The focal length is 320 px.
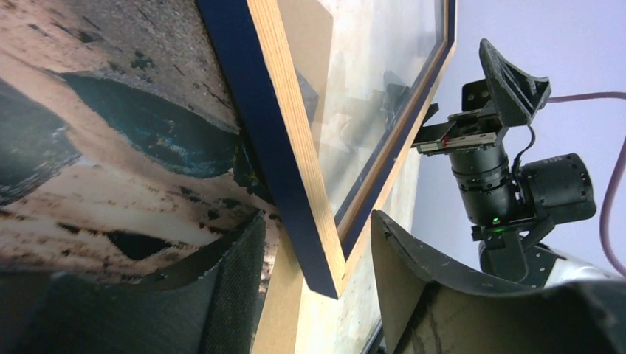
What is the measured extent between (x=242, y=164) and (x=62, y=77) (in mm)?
71

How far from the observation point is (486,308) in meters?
0.048

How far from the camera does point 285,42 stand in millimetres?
116

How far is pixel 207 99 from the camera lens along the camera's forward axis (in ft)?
0.377

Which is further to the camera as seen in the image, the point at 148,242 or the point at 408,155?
the point at 408,155

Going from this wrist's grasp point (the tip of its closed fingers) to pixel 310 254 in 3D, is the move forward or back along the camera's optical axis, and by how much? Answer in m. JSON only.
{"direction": "forward", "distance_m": 0.023}

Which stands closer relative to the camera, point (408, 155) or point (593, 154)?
point (408, 155)

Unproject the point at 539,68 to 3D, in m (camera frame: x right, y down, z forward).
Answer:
(0.419, -0.206, 0.597)

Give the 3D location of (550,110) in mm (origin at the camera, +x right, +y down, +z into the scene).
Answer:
(437, -126, 594)

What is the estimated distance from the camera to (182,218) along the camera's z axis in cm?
11.3

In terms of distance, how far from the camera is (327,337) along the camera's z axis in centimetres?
27.9

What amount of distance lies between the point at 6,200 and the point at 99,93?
0.032 meters

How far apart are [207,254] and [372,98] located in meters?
0.218

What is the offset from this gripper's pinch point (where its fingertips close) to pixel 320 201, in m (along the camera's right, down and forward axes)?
(0.001, -0.007, 0.007)

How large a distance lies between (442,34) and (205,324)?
53.2 centimetres

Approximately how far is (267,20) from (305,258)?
121 mm

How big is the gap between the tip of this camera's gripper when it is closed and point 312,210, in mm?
5

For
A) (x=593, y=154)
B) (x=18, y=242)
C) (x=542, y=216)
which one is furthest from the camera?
(x=593, y=154)

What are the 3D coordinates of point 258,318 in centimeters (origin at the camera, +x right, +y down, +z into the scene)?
(-3.2, 7.5, 16.8)

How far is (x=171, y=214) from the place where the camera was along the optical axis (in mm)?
109

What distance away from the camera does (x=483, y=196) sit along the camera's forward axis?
355mm

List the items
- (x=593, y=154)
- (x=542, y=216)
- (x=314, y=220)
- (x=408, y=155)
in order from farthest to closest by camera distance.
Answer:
(x=593, y=154)
(x=408, y=155)
(x=542, y=216)
(x=314, y=220)

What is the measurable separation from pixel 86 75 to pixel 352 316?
330 mm

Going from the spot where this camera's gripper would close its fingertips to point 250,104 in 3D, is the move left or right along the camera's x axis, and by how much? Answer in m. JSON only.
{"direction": "left", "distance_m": 0.026}

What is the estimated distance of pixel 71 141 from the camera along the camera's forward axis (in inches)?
3.09

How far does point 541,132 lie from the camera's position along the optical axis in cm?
60.3

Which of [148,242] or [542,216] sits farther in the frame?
[542,216]
